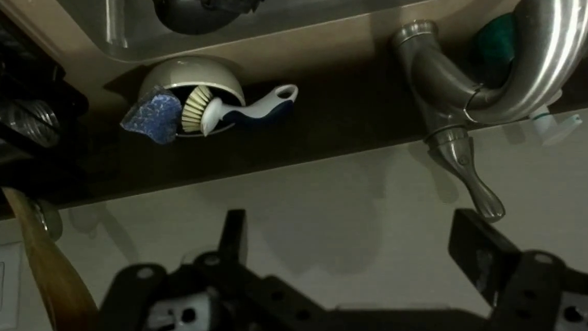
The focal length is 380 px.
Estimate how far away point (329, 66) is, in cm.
51.9
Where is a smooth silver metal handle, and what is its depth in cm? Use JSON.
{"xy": [450, 142], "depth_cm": 41.1}
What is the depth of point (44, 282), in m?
0.39
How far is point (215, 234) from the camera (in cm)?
53.5
